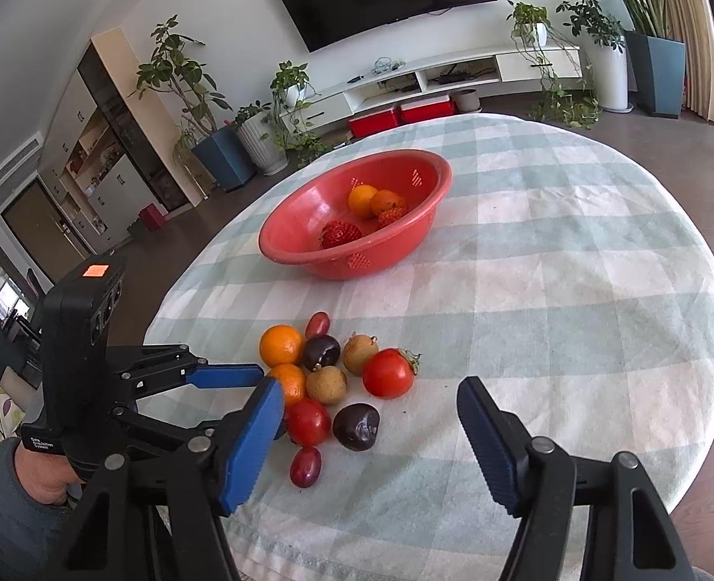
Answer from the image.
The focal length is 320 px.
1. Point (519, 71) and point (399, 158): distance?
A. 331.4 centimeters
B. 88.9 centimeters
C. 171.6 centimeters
C.
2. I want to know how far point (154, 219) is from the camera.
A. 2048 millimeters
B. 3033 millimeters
B.
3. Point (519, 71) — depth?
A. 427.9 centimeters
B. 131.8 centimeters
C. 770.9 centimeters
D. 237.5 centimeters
B.
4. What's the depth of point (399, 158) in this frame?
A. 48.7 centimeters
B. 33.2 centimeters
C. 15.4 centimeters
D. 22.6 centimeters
B.
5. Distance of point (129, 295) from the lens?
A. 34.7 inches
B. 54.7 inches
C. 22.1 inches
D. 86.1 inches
D.
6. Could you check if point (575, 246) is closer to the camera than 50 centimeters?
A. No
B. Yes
B.
